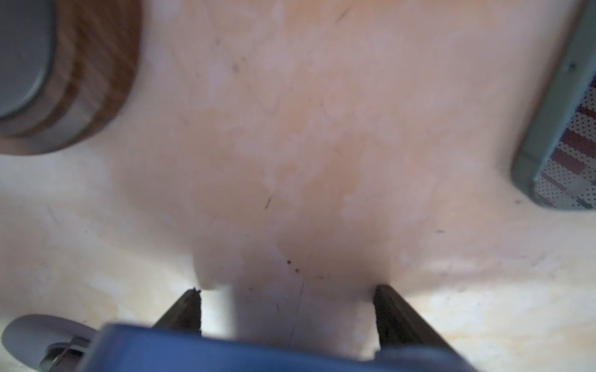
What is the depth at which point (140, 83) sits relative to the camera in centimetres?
5.9

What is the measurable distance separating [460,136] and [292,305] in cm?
8.7

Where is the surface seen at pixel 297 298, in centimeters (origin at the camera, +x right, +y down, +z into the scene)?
(0.0, 4.5, 10.3)

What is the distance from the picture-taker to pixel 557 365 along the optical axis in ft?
0.402

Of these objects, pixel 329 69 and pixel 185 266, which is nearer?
pixel 329 69

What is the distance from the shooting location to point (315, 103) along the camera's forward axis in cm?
6.0

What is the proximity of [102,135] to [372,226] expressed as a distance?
0.088 meters

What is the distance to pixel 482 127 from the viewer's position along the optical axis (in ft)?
0.205

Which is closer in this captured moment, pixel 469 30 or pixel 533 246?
pixel 469 30

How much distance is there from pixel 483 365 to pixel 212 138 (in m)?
0.163

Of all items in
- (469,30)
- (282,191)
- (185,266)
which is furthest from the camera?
(185,266)

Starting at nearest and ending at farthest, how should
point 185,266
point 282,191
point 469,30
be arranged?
point 469,30, point 282,191, point 185,266

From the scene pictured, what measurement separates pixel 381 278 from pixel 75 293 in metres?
0.138

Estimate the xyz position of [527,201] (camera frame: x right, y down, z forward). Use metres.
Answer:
(0.069, 0.004, 0.074)

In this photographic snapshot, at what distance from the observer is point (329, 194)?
7.4cm

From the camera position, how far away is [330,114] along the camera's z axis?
6.2 cm

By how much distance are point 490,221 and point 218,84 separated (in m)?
0.091

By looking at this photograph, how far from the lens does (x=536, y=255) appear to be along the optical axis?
8.5 cm

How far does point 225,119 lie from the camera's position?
6.3cm

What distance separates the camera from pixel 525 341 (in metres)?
0.113

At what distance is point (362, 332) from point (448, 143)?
0.089 metres

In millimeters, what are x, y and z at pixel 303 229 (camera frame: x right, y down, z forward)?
(2, 14, 82)
